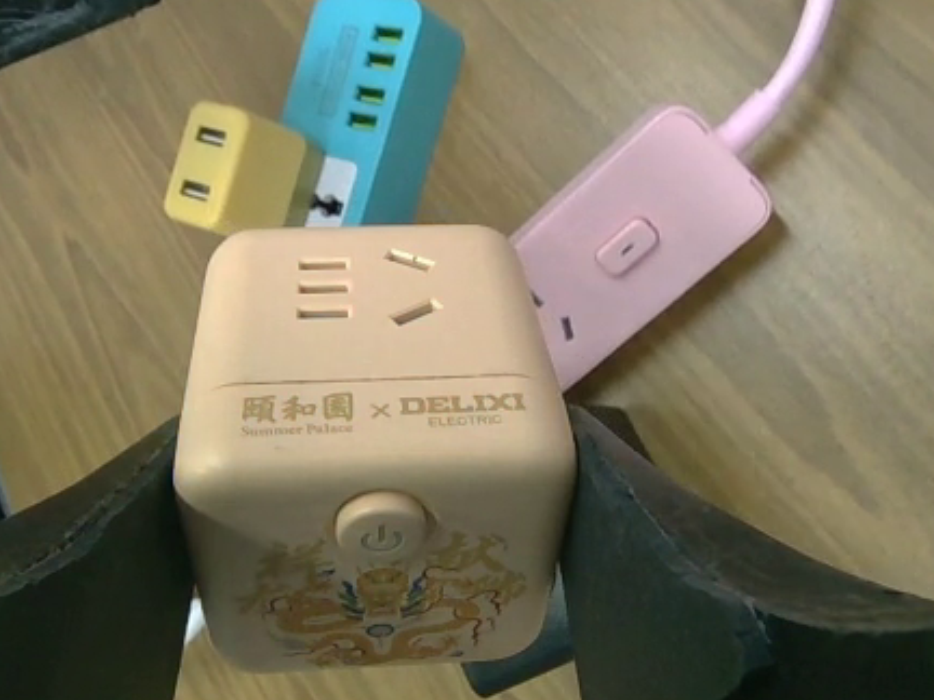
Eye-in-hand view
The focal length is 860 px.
To fit around the cream cube socket, the fingers should spread 5.4 centimetres.
